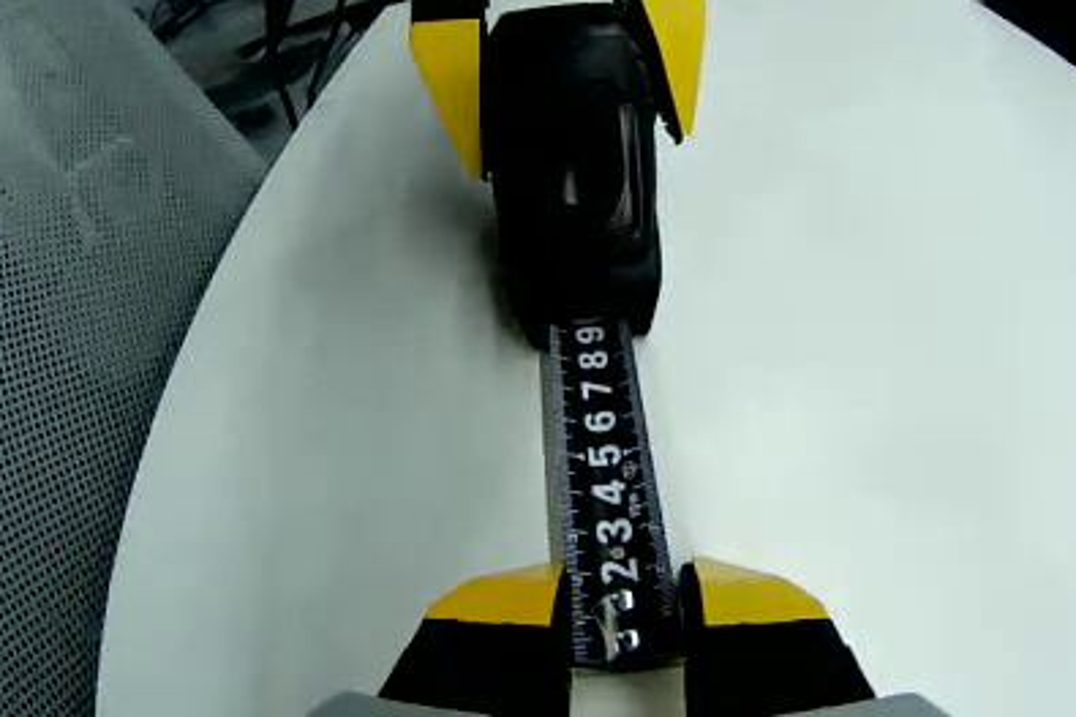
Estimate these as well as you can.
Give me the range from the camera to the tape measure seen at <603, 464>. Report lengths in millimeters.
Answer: ~137 mm
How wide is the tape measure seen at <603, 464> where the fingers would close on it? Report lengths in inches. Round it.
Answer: ~1 in
